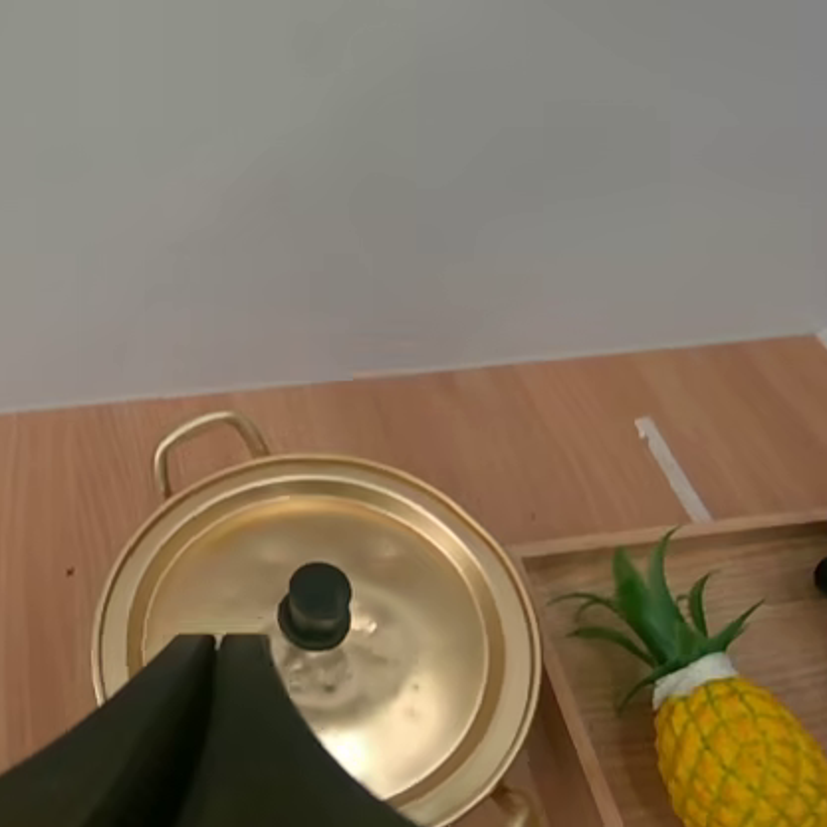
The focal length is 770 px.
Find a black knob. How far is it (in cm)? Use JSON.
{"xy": [318, 607], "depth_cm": 27.3}
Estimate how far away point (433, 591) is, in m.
0.311
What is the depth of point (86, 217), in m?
0.364
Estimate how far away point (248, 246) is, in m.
0.395
